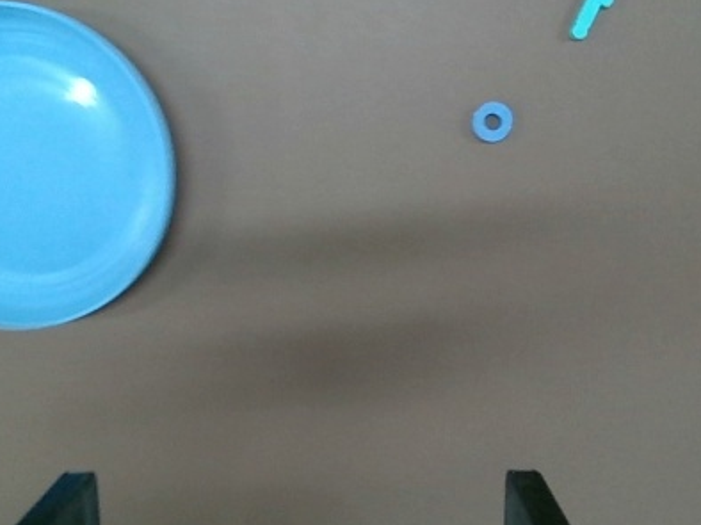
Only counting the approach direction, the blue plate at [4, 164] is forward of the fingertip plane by 0.273 m.
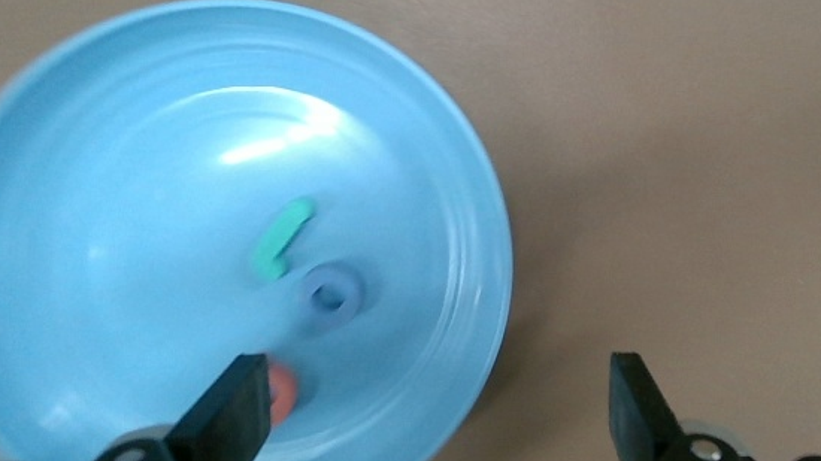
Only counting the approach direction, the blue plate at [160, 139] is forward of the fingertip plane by 0.059 m.
